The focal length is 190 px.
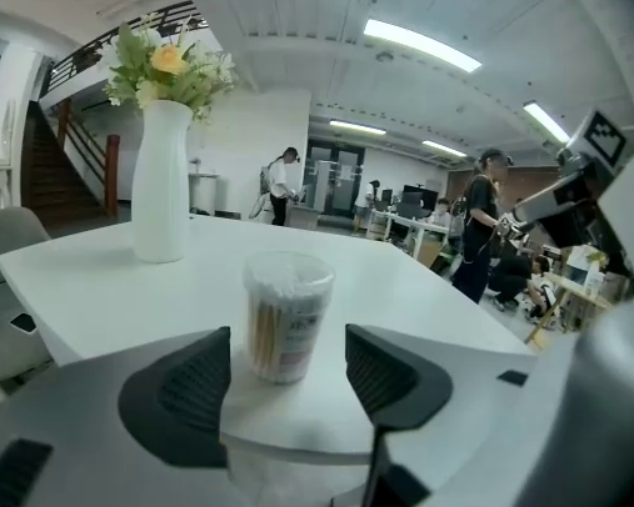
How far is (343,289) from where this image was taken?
0.275 meters

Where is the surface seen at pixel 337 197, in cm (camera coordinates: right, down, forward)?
(55.2, -146.6, 489.2)

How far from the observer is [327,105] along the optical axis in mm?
3332

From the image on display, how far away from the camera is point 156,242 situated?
21.3 centimetres

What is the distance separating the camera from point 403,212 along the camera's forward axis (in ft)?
10.645

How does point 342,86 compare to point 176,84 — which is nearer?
point 176,84

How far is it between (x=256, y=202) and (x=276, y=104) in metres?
1.880

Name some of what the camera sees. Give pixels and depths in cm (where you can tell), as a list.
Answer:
- cotton swab container [289,316]: 9.6 cm
- white table [113,290]

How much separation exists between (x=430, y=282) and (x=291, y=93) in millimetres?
3840

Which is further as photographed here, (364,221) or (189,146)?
(364,221)

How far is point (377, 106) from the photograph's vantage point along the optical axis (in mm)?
3128

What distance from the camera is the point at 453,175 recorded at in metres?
4.847

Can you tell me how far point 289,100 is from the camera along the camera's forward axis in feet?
9.040

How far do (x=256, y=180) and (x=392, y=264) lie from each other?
10.617 ft

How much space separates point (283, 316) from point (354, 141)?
17.297 feet

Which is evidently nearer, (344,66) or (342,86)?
(344,66)

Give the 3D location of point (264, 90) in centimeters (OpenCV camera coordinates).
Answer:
(-85.8, -296.0, 260.9)

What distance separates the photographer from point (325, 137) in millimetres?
4326
